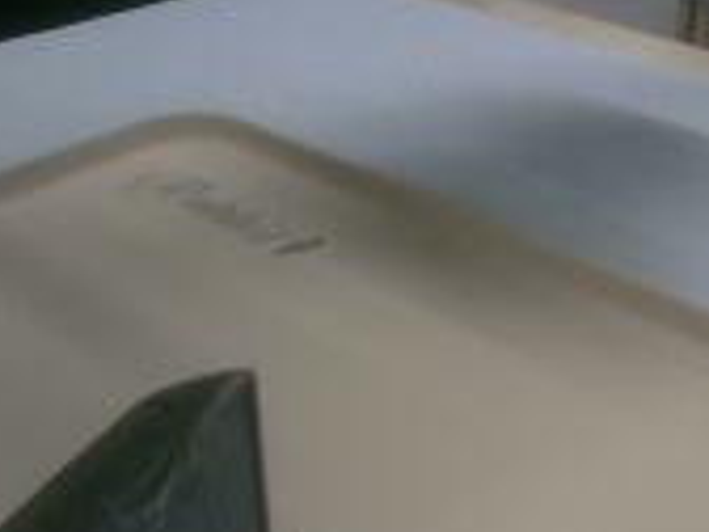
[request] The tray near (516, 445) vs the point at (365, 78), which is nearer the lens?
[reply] the tray near (516, 445)
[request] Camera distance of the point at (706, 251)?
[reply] 35 cm
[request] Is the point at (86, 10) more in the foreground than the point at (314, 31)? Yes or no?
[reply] no
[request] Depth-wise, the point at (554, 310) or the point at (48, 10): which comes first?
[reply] the point at (554, 310)
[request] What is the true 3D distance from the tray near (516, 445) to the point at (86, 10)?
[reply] 52 cm
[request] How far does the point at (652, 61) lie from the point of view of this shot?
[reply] 52 cm
